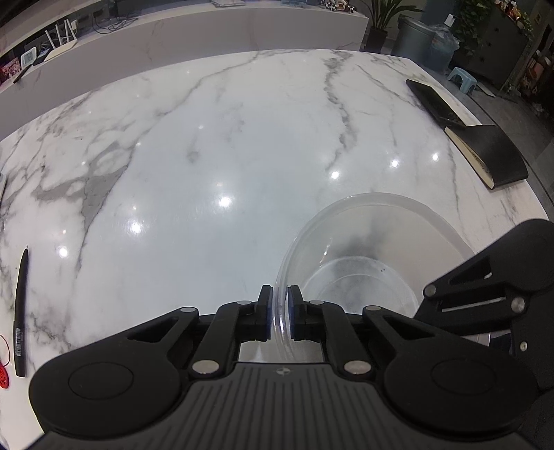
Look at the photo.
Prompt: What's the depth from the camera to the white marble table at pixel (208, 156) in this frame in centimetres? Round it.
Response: Around 27 cm

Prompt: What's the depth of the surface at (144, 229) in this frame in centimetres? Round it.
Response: Around 22 cm

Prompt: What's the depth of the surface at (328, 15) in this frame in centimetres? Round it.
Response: Around 107 cm

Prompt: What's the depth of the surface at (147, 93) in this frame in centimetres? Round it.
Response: Around 32 cm

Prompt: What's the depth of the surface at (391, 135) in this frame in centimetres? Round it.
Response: Around 33 cm

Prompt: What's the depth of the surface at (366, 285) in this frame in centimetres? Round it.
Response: Around 22 cm

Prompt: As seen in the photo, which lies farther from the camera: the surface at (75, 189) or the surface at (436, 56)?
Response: The surface at (436, 56)

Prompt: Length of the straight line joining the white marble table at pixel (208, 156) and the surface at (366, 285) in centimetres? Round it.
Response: Around 21 cm

